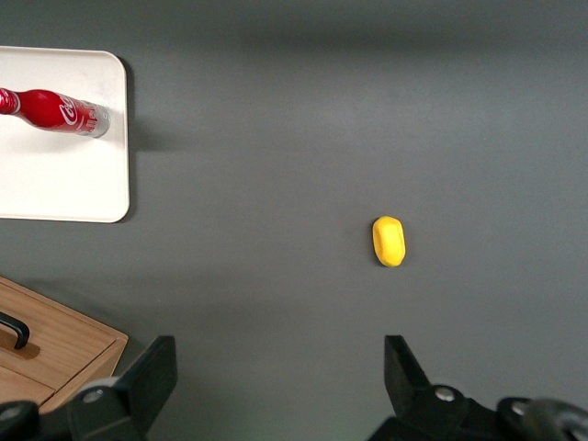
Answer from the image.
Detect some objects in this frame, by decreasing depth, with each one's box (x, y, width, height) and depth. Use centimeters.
- white tray: [0, 46, 129, 176], 57.9 cm
- yellow block: [372, 216, 34, 50], 54.8 cm
- wooden box: [0, 277, 128, 135], 52.1 cm
- red bottle: [0, 88, 110, 50], 43.5 cm

